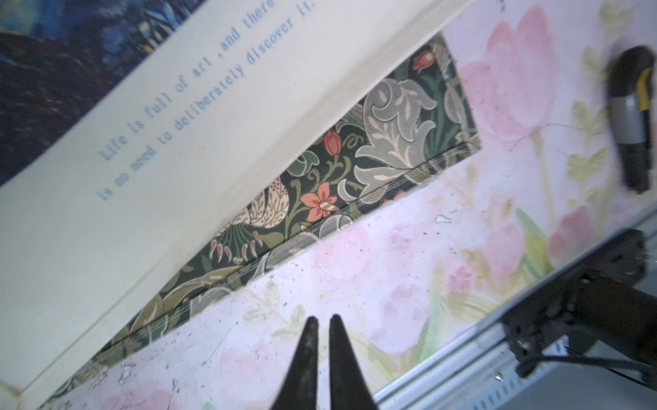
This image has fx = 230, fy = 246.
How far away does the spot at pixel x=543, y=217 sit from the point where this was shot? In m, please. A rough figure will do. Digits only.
0.25
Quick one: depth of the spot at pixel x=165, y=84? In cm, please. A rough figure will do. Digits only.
12
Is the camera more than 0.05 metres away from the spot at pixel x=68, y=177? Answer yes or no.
Yes.
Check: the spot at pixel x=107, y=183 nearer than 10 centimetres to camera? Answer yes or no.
No.
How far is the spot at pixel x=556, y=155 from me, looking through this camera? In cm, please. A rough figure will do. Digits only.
24
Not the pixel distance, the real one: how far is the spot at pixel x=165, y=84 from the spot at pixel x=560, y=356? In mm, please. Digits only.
445
